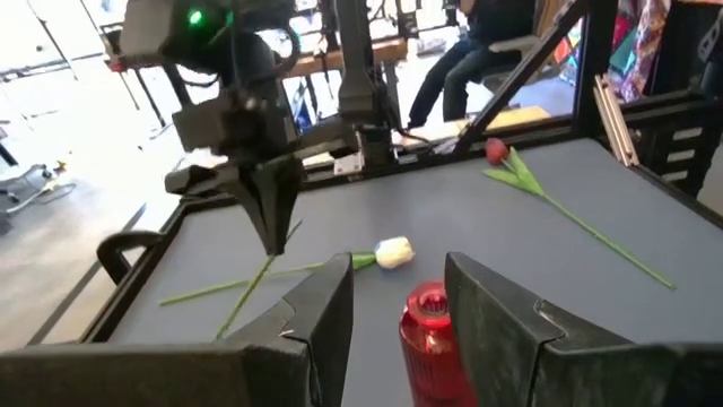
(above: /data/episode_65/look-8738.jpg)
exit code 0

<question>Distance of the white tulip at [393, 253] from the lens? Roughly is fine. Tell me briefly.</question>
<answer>Maybe 44 cm.</answer>
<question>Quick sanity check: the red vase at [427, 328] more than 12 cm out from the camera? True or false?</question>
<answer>true</answer>
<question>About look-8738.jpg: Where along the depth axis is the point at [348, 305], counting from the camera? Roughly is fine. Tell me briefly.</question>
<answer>Roughly 9 cm.</answer>
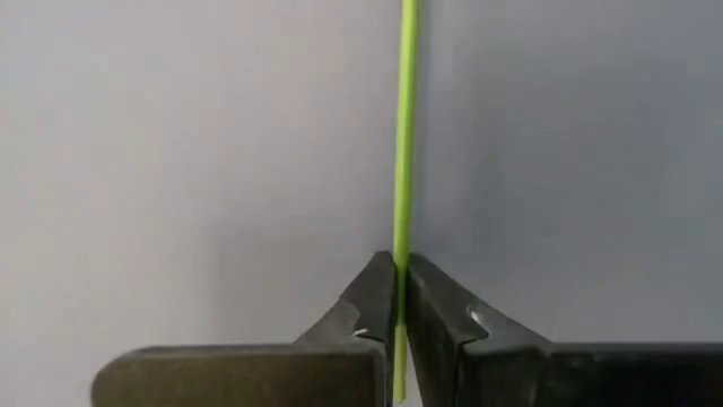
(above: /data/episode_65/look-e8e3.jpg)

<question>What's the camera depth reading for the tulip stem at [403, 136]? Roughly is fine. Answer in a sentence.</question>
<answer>The tulip stem at [403, 136] sits about 10 cm away.</answer>
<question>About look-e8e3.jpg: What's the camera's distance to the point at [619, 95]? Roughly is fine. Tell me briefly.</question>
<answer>Close to 10 cm.</answer>
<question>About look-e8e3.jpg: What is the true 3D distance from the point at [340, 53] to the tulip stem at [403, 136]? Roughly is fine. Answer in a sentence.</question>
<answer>I get 3 cm.</answer>
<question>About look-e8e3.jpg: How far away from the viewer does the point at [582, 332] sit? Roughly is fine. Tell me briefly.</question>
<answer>Somewhere near 12 cm.</answer>
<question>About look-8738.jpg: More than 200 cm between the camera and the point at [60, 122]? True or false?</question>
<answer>true</answer>
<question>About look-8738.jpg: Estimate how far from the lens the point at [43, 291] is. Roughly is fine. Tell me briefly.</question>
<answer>200 cm.</answer>
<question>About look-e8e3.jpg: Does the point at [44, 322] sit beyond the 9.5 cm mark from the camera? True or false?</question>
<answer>true</answer>
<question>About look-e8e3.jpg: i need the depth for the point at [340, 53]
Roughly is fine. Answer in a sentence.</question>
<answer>The depth is 10 cm.</answer>
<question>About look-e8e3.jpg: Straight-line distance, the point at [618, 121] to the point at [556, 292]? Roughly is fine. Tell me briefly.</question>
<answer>roughly 5 cm</answer>
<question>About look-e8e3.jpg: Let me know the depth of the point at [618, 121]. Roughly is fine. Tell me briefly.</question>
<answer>Depth: 10 cm.</answer>
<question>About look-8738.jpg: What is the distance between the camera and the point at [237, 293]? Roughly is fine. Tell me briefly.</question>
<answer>Close to 47 cm.</answer>
